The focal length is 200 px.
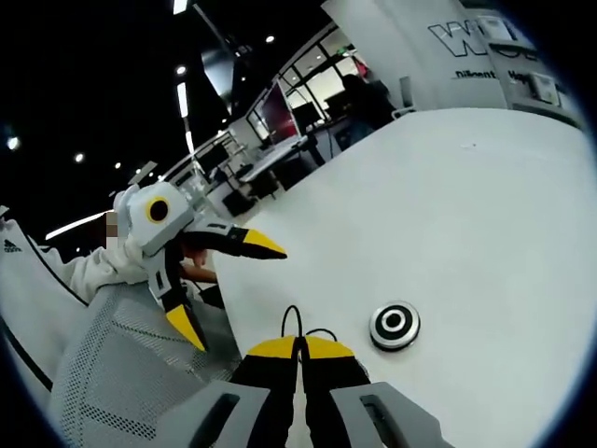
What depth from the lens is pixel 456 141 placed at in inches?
13.42

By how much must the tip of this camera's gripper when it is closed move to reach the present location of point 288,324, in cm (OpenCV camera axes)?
(-1.8, 3.7, 8.6)

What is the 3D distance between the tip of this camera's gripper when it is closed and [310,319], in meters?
0.083

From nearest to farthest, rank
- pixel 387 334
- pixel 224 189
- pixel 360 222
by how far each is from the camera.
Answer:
pixel 387 334
pixel 360 222
pixel 224 189

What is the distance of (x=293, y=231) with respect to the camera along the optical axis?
38.8 cm

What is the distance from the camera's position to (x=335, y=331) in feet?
0.579

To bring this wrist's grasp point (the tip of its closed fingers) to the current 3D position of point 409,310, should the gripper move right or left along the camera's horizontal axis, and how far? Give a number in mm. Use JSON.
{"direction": "right", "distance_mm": 84}

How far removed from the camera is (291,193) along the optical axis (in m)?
0.588

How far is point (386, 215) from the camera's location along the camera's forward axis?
279 millimetres

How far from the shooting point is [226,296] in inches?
12.64

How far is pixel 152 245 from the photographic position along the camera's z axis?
0.563 ft

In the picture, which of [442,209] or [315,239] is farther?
[315,239]

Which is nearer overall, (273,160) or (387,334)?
(387,334)

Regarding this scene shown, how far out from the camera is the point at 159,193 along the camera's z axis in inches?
6.59

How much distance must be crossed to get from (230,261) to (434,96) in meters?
2.054

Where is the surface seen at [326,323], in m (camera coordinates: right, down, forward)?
(0.027, 0.088, 0.189)

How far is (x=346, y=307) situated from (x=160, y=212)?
0.222m

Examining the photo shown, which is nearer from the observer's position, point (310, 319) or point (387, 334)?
point (387, 334)

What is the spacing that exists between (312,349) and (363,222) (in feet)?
0.789

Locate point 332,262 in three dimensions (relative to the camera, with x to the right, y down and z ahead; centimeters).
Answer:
(4.2, 3.3, 26.0)

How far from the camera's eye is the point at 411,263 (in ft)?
0.625

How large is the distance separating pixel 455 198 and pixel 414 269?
145 mm

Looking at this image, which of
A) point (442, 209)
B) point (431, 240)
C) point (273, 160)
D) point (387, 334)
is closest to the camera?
point (387, 334)

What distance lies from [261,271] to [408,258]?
0.231 meters

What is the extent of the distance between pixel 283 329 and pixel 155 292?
0.145m

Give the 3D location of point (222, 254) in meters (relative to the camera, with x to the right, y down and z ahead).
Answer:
(-0.204, 0.043, 0.485)

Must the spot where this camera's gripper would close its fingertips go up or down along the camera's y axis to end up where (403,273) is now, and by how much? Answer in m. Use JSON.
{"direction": "up", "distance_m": 0.025}
